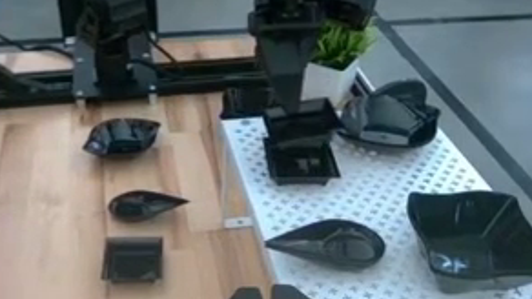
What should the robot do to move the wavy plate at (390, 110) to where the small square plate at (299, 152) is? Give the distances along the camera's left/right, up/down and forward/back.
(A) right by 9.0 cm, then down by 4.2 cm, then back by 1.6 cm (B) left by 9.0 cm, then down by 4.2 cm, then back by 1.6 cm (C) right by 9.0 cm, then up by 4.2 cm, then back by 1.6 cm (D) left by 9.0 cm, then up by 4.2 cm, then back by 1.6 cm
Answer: (B)
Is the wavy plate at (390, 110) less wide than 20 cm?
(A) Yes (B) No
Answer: (A)
